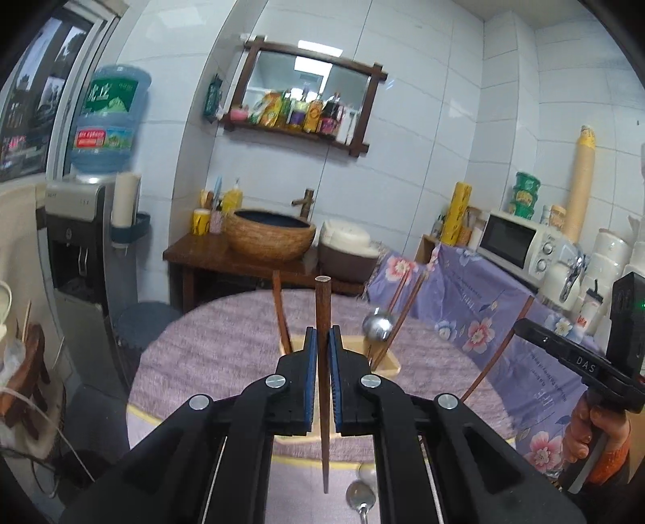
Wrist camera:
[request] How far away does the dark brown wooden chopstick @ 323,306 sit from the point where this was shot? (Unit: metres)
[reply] 0.124 metres.
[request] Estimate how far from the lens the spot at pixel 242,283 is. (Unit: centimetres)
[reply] 126.6 centimetres.
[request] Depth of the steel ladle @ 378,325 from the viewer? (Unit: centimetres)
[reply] 32.4 centimetres.
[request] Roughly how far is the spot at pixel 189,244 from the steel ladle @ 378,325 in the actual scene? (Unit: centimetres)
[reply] 87.3 centimetres.
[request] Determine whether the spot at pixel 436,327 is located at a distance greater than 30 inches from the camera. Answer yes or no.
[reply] Yes.
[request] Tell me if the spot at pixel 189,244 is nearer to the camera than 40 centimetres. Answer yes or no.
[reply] No.
